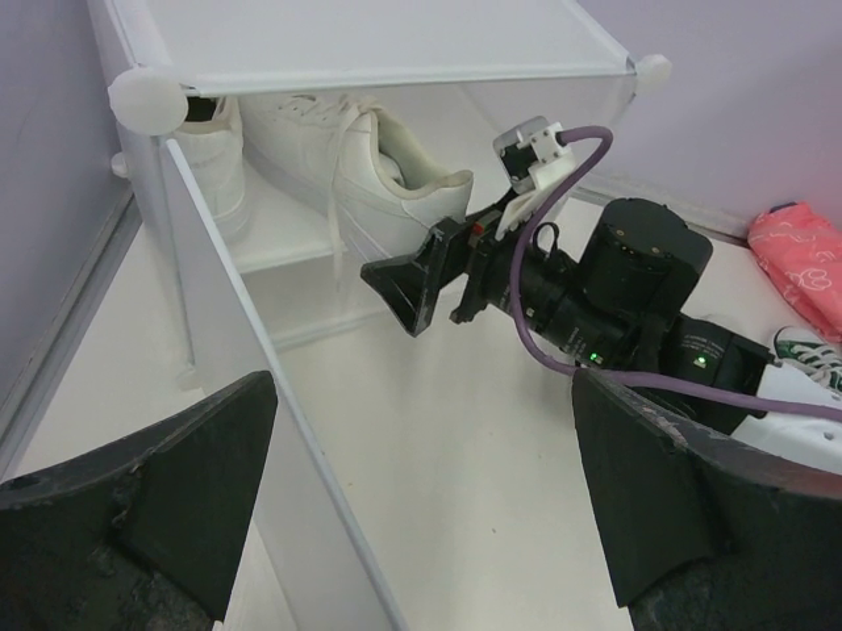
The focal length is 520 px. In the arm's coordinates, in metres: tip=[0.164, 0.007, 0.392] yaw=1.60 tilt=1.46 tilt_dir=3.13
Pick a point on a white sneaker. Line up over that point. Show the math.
White sneaker: pixel (340, 157)
Spot straight below the gripper: (301, 559)
Offset right in the picture: about -0.023 m, after correcting for the viewing angle (in raw pixels, the point is right of the landing spot)
Offset up in the picture: about 0.257 m
Picture right, in the arm's axes = (cos(yaw), sin(yaw)) = (cos(1.60), sin(1.60)) = (-0.029, 1.000)
Picture up, in the arm's axes = (-sin(yaw), cos(yaw)) = (-1.000, -0.029)
Move = offset right * picture right + offset up * picture up = -0.023 * (-0.029, 1.000) + 0.257 * (-1.000, -0.029) = (-0.256, -0.030) m
New position = tip + move = (0.164, 0.007) + (-0.256, -0.030) = (-0.092, -0.023) m
Length of the move = sqrt((-0.256)^2 + (-0.030)^2) = 0.258 m
Lined up before moving (within 0.02 m)? 0.258 >= 0.02, so no
